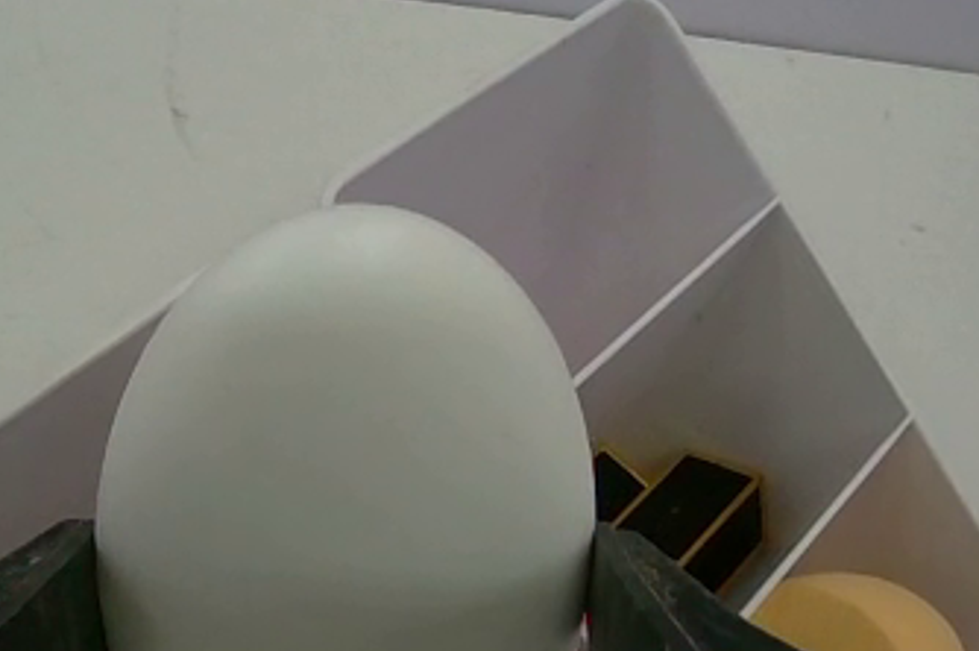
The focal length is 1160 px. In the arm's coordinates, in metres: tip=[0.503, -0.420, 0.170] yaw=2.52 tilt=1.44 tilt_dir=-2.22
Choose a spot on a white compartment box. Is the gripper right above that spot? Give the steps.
White compartment box: at (596, 165)
Where the gripper would land: (346, 554)
Error right in the picture ≈ 0.059 m
Error up in the picture ≈ 0.116 m
Picture right, in the arm's axes = (cos(yaw), sin(yaw)) = (cos(2.52), sin(2.52)) = (-0.813, 0.582)
Picture up, in the arm's axes = (-sin(yaw), cos(yaw)) = (-0.582, -0.813)
Move = error right × picture right + error up × picture up = 0.059 × (-0.813, 0.582) + 0.116 × (-0.582, -0.813) = (-0.115, -0.060) m
Goal = tip + move = (0.503, -0.420) + (-0.115, -0.060) = (0.388, -0.480) m
Length of the move = √((-0.115)² + (-0.060)²) = 0.130 m
Lined up (within 0.02 m)? 0.130 ≥ 0.02, so no
